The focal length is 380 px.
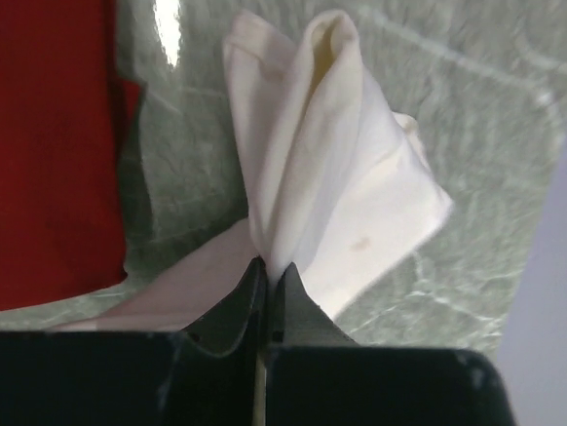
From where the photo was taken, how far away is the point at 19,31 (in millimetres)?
156

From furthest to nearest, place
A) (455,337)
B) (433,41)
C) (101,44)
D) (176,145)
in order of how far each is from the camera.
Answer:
(455,337)
(433,41)
(176,145)
(101,44)

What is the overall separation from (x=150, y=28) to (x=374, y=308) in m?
0.307

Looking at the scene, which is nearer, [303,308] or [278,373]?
[278,373]

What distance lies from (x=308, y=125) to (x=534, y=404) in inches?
21.10

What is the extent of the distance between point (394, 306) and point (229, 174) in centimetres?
23.2

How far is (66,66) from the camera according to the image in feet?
0.552

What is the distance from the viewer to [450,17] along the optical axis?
0.887ft

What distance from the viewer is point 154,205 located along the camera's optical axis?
10.10 inches

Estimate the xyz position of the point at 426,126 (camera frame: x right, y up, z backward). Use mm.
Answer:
(115, 69, -304)

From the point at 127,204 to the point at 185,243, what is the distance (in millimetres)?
49

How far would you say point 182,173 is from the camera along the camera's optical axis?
25.4cm

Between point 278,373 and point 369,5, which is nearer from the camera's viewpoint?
point 278,373

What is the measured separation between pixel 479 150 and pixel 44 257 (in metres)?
0.339

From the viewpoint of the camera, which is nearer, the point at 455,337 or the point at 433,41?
the point at 433,41

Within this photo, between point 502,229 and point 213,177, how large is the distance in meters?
0.313

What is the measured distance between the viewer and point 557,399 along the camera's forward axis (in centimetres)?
43.6

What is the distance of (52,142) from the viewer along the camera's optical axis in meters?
0.178

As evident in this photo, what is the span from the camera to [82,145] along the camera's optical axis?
0.605 feet

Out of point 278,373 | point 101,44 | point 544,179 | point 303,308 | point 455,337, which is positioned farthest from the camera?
point 455,337

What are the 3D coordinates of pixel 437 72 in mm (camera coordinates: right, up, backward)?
(117, 106, -286)

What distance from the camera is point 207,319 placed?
3.45 inches

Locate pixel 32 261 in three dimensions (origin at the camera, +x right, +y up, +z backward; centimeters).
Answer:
(-12.9, -2.5, -19.7)
